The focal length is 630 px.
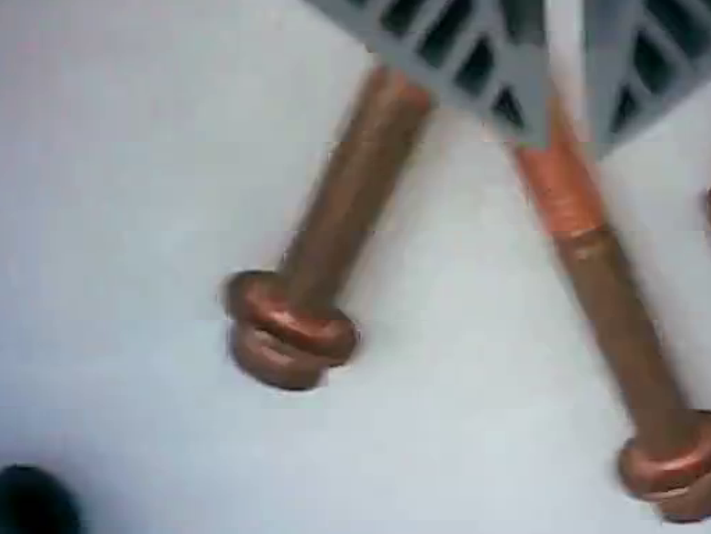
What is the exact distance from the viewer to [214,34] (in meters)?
0.222

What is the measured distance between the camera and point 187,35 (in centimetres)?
22.2

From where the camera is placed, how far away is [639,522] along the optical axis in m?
0.167

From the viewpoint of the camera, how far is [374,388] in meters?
0.180
